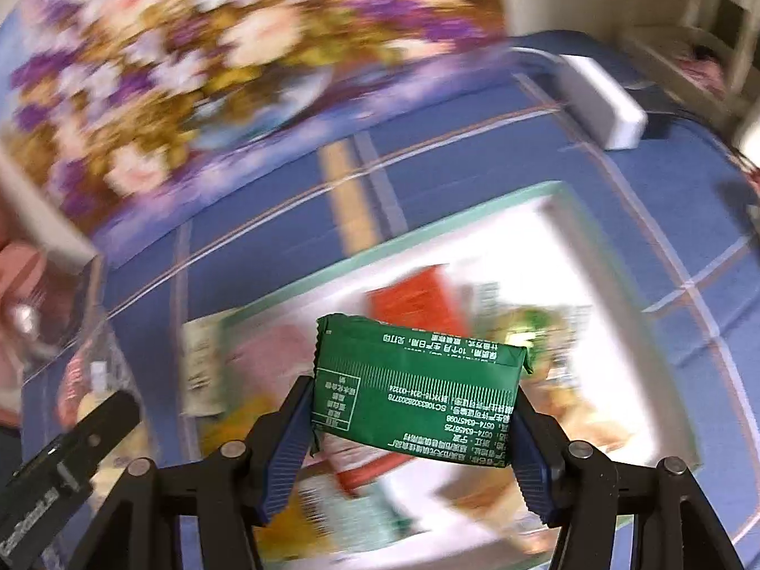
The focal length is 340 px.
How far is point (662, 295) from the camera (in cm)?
20.5
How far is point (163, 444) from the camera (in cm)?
24.8
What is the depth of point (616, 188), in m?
0.248
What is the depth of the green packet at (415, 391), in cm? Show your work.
True span ≈ 3.9 cm
Opposite edges: (404, 453), (427, 331)
Span in the image = √((427 − 404)² + (453 − 331)²) = 124 px
Distance from the camera = focal length × true span / span in the image = 340 × 3.9 / 124 = 10.7 cm
